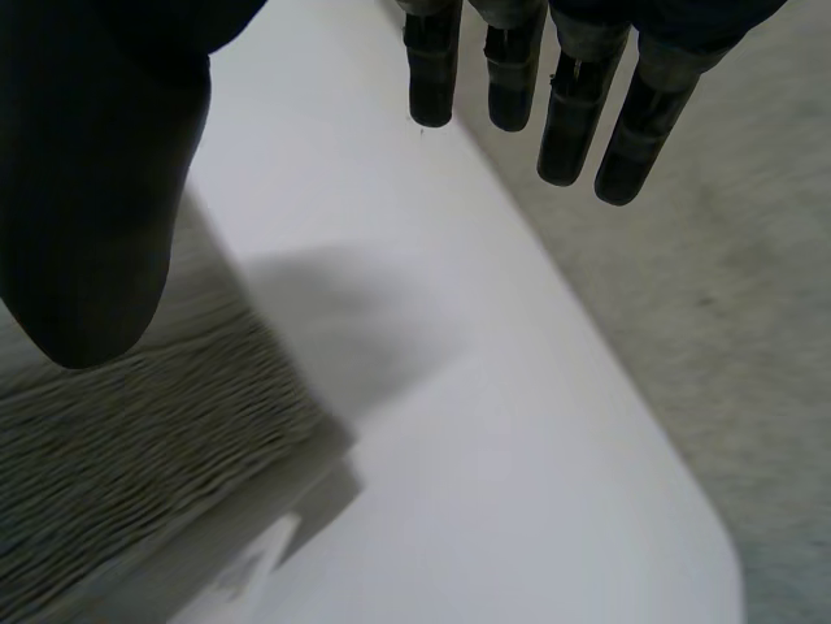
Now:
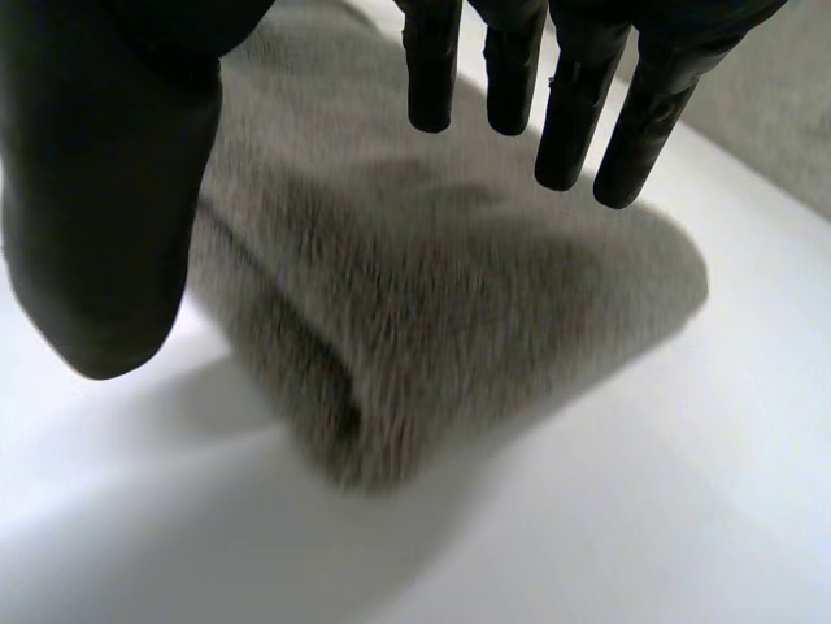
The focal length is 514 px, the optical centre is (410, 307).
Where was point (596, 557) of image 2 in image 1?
out of view
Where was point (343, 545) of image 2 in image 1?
out of view
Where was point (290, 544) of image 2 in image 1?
out of view
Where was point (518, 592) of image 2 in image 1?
out of view
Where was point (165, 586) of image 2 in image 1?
out of view
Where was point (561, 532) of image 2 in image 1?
out of view
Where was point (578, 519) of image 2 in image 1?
out of view
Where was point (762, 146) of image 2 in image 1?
[512, 159]
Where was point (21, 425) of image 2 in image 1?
out of view
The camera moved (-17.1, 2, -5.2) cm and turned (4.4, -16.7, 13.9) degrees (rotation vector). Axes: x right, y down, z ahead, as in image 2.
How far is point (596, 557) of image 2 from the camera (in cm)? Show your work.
In image 1: out of view, so can't triangulate
Estimated depth: about 24.7 cm
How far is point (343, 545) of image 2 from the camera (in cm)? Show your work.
In image 1: out of view, so can't triangulate
Estimated depth: about 22.0 cm
